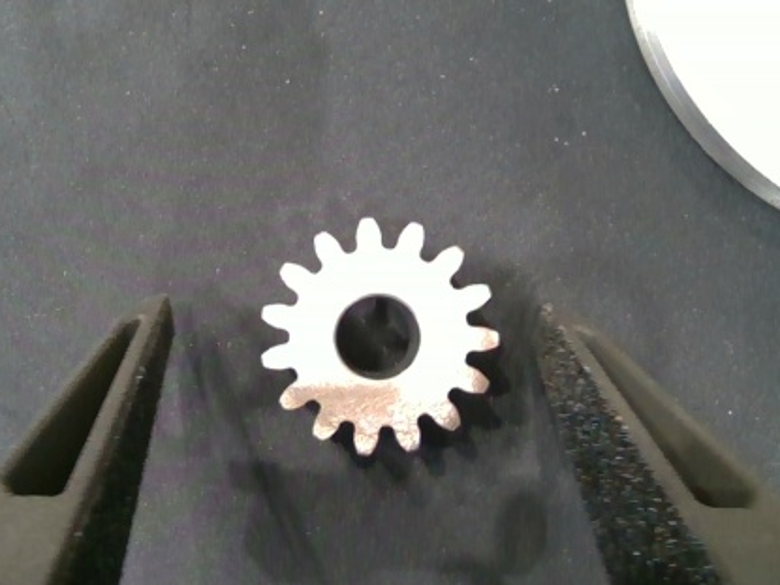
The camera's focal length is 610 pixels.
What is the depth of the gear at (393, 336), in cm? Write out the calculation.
True size ≈ 3.7 cm
Opposite edges: (290, 336), (497, 336)
Size in the image = 497 - 290 = 207 px
Distance from the camera = focal length · true size / size in the image = 610 · 3.7 / 207 = 10.9 cm
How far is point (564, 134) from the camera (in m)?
0.128
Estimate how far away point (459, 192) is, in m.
0.130
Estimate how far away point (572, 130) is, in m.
0.128
